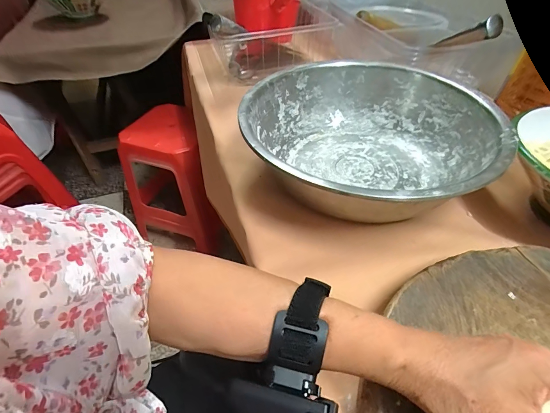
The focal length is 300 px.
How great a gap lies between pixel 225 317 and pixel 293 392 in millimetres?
69

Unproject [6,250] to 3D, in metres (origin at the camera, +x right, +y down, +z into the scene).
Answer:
(-0.139, 0.022, 0.156)

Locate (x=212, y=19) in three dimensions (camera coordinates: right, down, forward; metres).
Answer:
(-0.129, -0.381, 0.617)

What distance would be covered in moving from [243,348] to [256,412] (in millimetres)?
47

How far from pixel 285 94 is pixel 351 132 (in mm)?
142

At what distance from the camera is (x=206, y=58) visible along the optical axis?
80.8cm

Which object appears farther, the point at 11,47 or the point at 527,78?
the point at 11,47

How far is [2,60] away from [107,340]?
1065mm

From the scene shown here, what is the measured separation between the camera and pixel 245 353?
20.7 cm

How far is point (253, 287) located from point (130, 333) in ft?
0.27

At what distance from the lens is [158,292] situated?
20.6 cm

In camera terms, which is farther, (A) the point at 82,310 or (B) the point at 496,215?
(B) the point at 496,215

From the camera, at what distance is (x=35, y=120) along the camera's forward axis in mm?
1034

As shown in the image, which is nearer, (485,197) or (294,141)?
(485,197)

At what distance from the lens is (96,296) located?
17.9 centimetres

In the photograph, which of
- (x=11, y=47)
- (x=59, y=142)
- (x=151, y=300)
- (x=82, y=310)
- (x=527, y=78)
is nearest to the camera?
(x=82, y=310)

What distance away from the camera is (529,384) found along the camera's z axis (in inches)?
6.45

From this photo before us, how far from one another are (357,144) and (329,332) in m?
0.40

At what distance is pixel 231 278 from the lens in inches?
8.59

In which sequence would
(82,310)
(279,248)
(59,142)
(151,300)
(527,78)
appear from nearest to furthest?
(82,310), (151,300), (279,248), (527,78), (59,142)

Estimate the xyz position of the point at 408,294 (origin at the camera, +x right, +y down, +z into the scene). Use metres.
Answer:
(0.127, 0.084, 0.287)

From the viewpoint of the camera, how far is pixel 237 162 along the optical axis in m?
0.50

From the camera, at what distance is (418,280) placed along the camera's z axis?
0.977 ft
